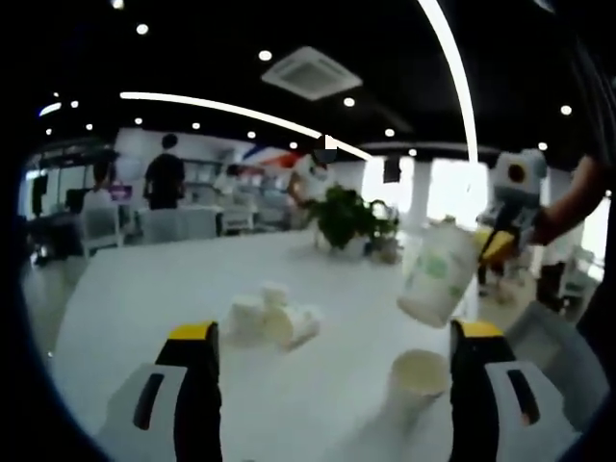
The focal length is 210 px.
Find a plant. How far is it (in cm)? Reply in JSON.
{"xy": [345, 217], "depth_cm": 79.0}
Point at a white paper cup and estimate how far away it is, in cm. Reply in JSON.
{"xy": [420, 371], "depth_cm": 16.7}
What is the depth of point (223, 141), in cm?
433.0
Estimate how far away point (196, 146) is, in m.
3.852
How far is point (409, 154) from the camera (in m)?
4.912
